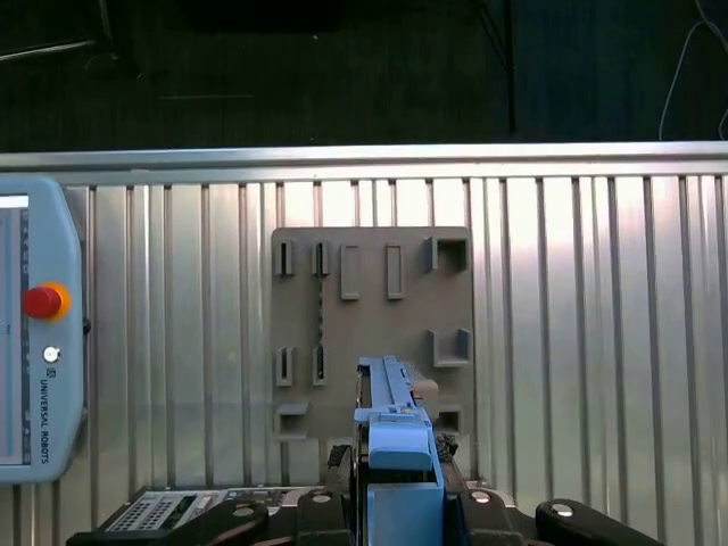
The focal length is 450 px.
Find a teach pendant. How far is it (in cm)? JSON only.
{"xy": [34, 330], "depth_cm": 42.4}
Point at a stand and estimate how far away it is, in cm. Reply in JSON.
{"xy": [375, 308], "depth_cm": 46.4}
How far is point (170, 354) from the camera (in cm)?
46.6
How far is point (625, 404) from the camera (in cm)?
47.8
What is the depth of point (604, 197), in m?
0.48
